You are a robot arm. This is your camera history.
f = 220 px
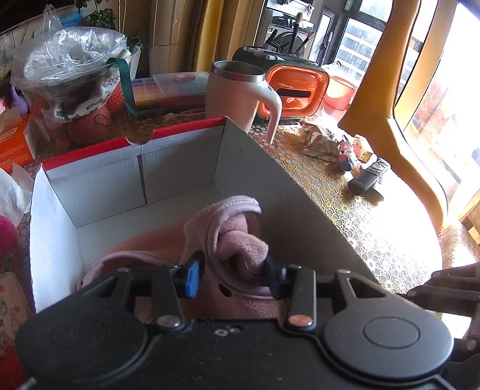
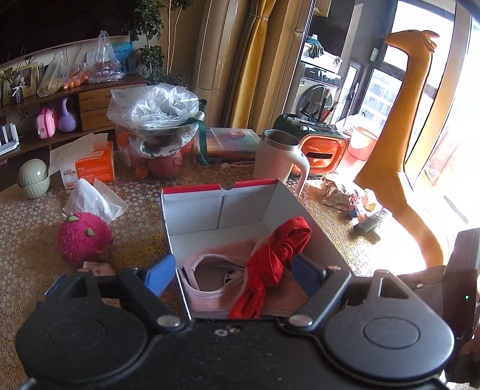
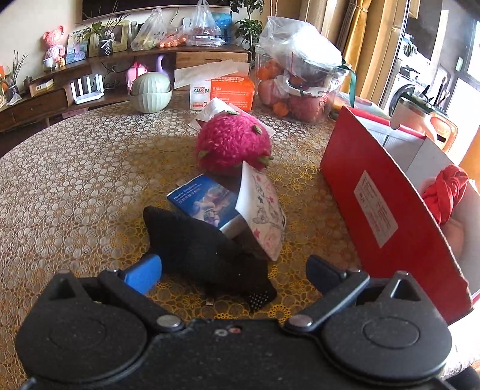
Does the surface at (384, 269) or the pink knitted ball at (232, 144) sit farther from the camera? The pink knitted ball at (232, 144)
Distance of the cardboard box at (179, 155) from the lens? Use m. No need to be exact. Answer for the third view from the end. 0.24 meters
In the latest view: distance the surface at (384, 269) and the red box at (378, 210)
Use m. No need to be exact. 0.06 meters
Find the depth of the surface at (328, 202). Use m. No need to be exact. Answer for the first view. 0.35 meters
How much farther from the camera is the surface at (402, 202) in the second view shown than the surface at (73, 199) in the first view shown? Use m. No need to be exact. 0.60 meters
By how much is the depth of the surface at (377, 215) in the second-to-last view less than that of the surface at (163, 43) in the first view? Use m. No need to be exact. 0.69 meters
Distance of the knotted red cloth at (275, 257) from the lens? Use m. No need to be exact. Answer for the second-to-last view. 0.28 meters
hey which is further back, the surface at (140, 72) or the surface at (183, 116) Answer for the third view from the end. The surface at (140, 72)
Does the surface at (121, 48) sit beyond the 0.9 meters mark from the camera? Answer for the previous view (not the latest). Yep
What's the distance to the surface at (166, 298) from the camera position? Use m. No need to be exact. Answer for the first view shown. 0.07 meters
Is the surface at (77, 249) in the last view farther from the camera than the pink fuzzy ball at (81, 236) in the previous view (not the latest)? Nope
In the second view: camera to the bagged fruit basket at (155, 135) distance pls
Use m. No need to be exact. 0.43 meters
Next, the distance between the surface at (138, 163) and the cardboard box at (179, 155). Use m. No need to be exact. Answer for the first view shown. 0.05 meters
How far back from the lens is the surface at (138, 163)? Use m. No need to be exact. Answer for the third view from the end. 0.22 meters
